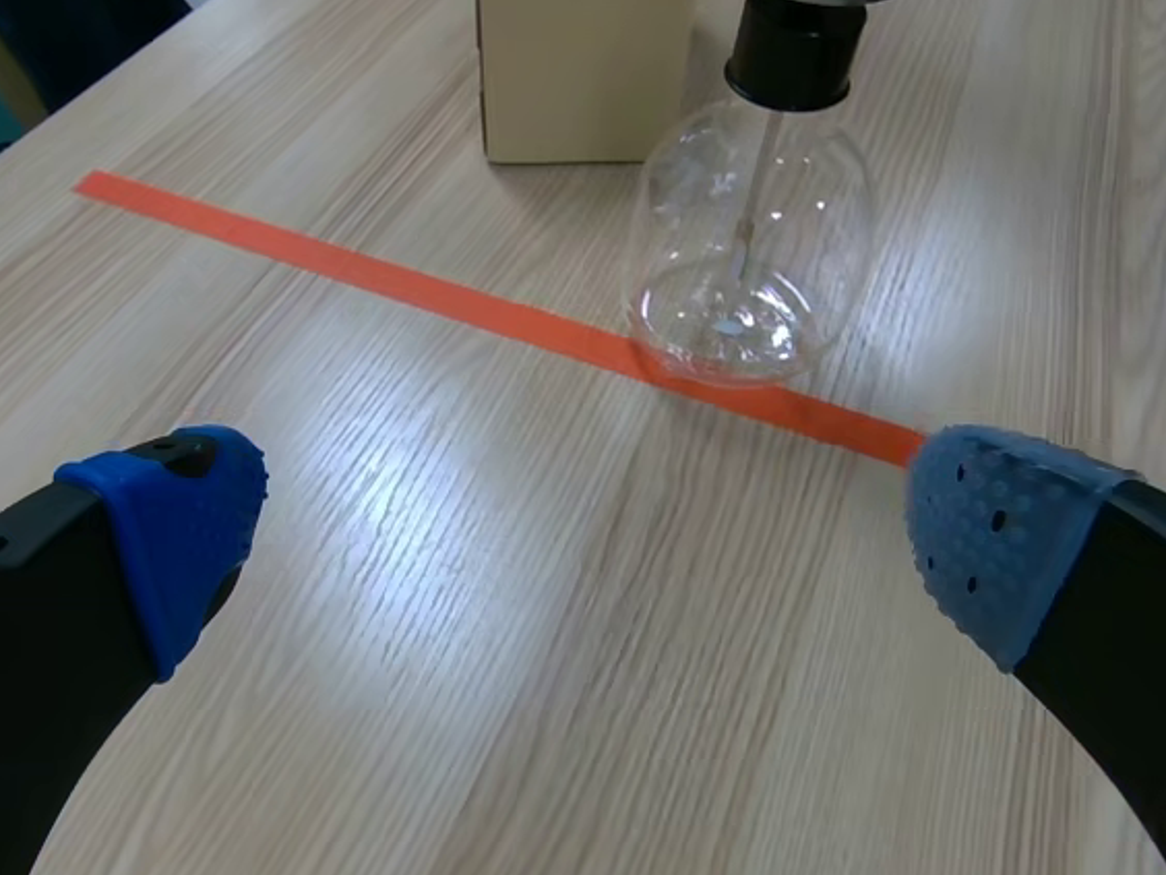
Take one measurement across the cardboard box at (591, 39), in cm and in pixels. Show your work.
True size ≈ 9.7 cm
Endpoints: (478, 39), (689, 39)
Size in the image = 689 - 478 = 211 px
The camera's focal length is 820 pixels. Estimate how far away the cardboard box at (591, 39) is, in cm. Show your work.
Depth = focal length · true size / size in the image = 820 · 9.7 / 211 = 37.7 cm
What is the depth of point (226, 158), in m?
0.425
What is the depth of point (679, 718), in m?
0.255
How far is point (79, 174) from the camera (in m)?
0.420
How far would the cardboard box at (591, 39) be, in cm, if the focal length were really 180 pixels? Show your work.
Depth = focal length · true size / size in the image = 180 · 9.7 / 211 = 8.3 cm
